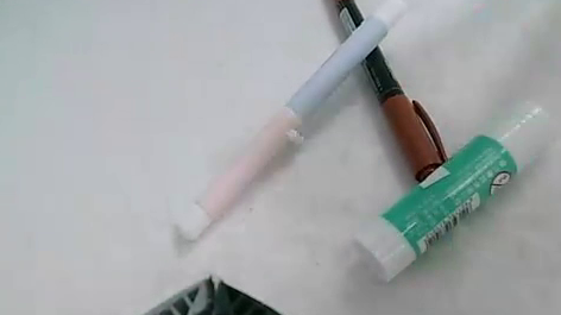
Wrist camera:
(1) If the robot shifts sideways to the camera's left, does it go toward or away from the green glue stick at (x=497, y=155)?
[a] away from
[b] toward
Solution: [a] away from
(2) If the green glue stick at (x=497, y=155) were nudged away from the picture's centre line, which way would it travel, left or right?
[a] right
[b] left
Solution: [a] right
